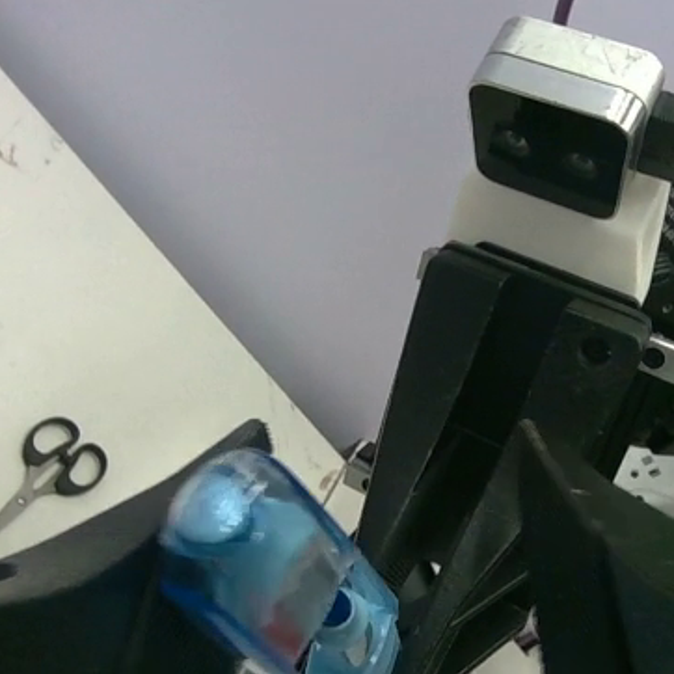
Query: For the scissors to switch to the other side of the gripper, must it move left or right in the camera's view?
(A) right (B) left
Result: A
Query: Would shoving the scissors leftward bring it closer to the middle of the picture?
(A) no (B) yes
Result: A
